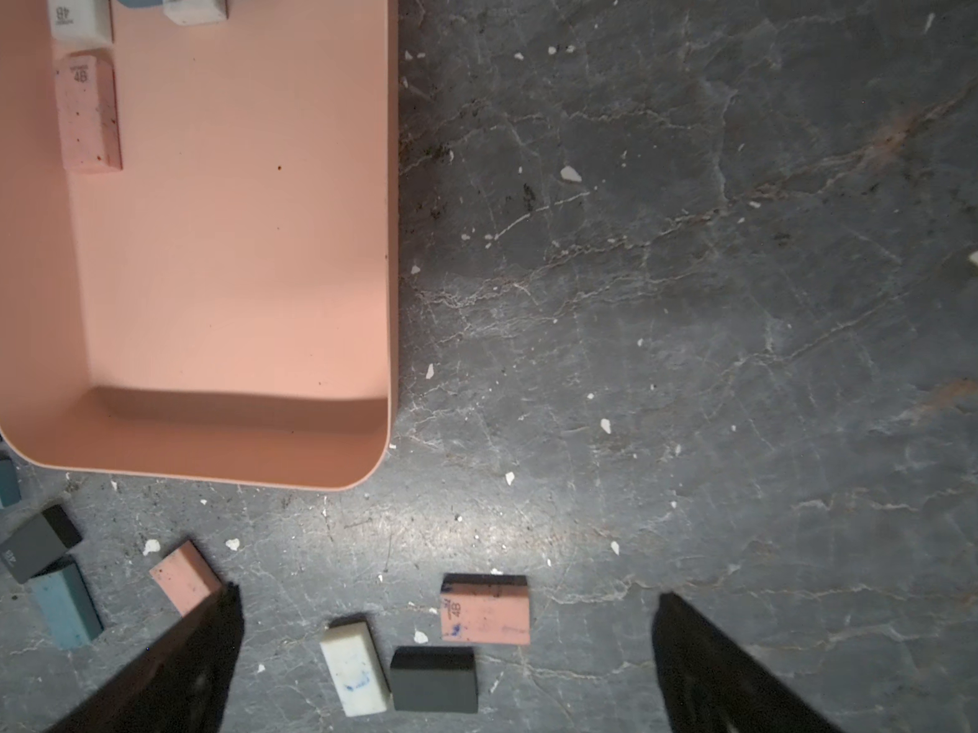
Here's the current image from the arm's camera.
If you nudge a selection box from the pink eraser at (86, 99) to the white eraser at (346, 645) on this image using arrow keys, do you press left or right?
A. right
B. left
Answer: A. right
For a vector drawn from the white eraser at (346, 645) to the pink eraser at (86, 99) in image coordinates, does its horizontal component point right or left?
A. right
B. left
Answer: B. left
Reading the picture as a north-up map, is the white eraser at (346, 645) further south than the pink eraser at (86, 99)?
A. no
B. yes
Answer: B. yes
